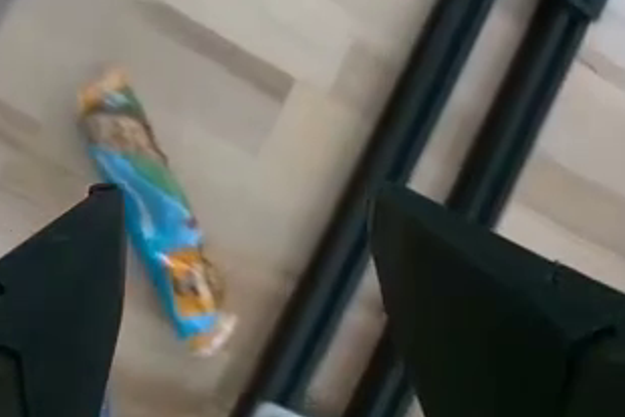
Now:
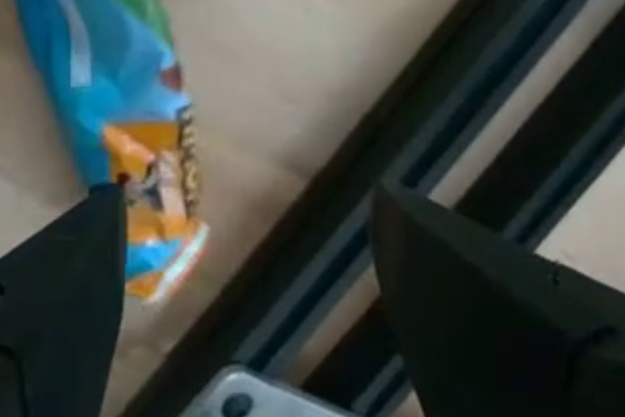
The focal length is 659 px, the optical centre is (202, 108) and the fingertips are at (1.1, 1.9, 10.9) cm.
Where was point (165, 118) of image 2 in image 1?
[191, 245]
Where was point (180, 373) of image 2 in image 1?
out of view
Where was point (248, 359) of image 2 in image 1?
[275, 395]
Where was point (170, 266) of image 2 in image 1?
[215, 336]
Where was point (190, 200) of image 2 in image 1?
[216, 290]
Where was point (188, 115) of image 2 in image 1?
[203, 241]
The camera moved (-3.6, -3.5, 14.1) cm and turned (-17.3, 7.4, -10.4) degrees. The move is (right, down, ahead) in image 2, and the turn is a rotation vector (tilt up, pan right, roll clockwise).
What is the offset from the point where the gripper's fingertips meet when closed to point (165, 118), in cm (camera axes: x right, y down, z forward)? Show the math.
Same point in image 1: (191, 245)
Lens distortion: small
Corrected for the turn = (191, 245) rotated by (17.3, -7.4, 10.4) degrees = (99, 33)
Parallax in y = 33 − 118 = -85 px
Pixels from centre = 33 − 108 = -75 px
Depth = (focal length × move down − pixels from centre × move ahead) / parallax = (659 × (-3.5) − (-75) × 14.1) / (-85) = (-2306.5 − (-1057.5)) / (-85) = -1249 / (-85) = 14.7 cm
Right of the camera = (x − centre x) × depth / focal length = (165 − 202) × 14.7 / 659 = -0.8 cm
Down from the camera = (y − centre y) × depth / focal length = (118 − 108) × 14.7 / 659 = 0.2 cm
Offset = (right, down, depth) − fingertips = (-0.8, 0.2, 14.7) − (1.1, 1.9, 10.9) = (-1.9, -1.7, 3.8) cm
Between the fingers? no
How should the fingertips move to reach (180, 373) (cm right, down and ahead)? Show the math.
Same point in image 1: out of view, so can't triangulate
Estimated depth ≈ 19.8 cm
Right of the camera = (x − centre x) × depth / focal length = (180 − 202) × 19.8 / 659 = -0.7 cm
Down from the camera = (y − centre y) × depth / focal length = (373 − 108) × 19.8 / 659 = 8.0 cm
Offset = (right, down, depth) − fingertips = (-0.7, 8.0, 19.8) − (1.1, 1.9, 10.9) = (-1.8, 6.1, 8.9) cm
Between the fingers? no
